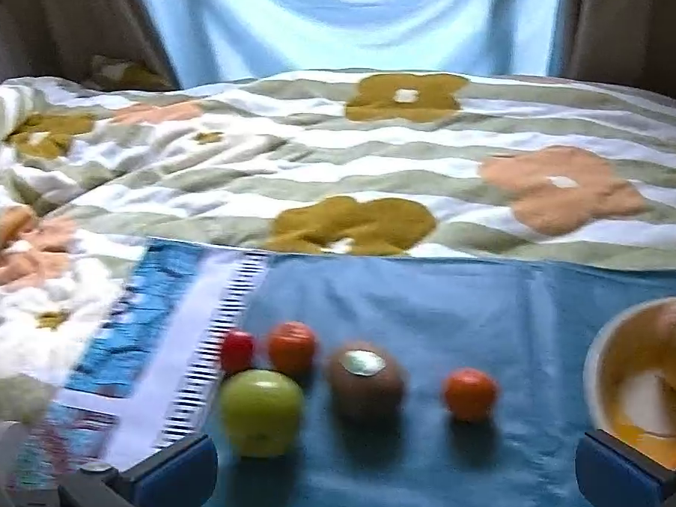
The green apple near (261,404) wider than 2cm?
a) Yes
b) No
a
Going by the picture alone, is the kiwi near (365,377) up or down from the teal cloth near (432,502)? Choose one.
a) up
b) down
a
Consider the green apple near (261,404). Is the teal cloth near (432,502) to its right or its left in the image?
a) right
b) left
a
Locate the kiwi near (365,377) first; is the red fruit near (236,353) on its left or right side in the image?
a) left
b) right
a
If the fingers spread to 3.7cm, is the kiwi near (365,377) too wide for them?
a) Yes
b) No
a
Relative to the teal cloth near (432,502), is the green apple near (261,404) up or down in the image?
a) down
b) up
b
